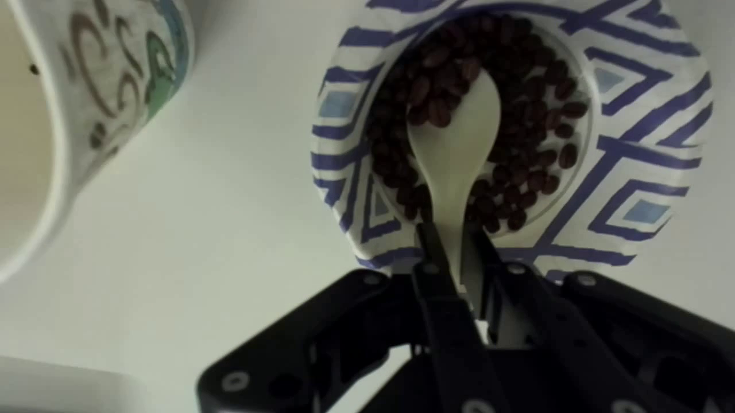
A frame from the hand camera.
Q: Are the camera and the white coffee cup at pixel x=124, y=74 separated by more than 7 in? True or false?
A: false
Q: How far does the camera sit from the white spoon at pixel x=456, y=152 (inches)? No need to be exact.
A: 6 in
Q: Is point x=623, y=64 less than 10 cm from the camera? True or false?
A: false
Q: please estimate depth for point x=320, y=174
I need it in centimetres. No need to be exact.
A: 15 cm
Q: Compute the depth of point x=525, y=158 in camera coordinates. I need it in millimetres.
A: 185 mm
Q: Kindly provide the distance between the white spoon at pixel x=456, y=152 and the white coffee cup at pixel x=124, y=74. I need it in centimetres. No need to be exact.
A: 12 cm
